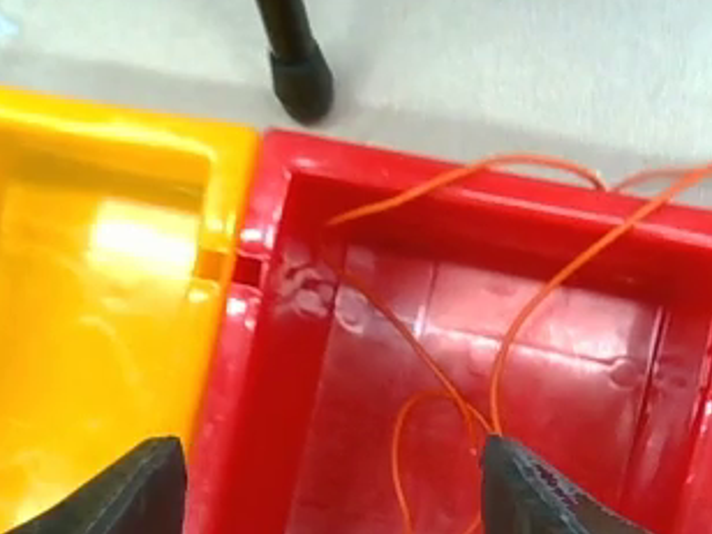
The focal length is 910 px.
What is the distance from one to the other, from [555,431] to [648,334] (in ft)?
0.130

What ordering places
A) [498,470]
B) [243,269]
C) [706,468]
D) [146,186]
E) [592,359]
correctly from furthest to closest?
[146,186], [592,359], [243,269], [706,468], [498,470]

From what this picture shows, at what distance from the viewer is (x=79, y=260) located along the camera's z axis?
307mm

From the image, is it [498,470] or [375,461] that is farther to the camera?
[375,461]

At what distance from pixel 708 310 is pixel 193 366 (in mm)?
121

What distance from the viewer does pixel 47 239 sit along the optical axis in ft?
1.014

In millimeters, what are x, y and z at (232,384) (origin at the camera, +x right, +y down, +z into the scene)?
(-29, 28, 214)

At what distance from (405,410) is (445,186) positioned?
9.5cm

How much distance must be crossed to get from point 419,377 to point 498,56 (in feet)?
0.341

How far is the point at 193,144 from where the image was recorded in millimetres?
223

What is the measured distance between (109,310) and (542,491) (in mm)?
217

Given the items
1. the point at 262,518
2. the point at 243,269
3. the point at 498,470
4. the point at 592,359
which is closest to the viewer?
the point at 498,470

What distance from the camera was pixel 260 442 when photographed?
23.5 centimetres

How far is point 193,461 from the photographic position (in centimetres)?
21.3

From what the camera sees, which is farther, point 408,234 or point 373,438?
point 373,438

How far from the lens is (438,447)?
0.914 ft

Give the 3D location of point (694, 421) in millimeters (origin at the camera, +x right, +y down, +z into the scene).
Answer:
(75, 34, 200)

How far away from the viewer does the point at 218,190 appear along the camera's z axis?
0.722 feet

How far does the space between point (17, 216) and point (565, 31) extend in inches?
7.48

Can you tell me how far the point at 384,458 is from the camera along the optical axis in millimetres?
281

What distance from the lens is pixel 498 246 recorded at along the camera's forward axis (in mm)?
246

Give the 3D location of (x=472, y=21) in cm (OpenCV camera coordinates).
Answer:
(3.7, -7.7, 29.6)

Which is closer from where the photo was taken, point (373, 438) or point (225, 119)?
point (373, 438)
